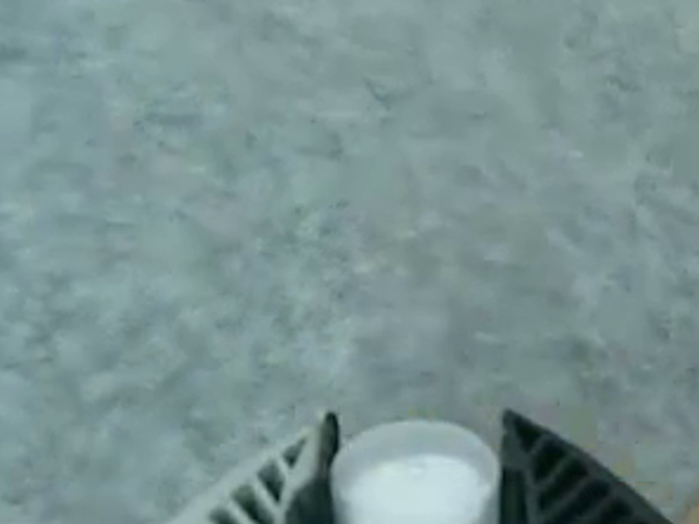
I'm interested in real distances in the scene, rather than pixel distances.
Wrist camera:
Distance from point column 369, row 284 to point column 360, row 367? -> About 2.1cm.
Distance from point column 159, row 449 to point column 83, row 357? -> About 2.7cm.
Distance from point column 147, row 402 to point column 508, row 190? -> About 11.1cm.
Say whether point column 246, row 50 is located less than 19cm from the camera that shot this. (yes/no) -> No.
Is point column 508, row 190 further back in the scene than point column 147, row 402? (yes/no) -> Yes.
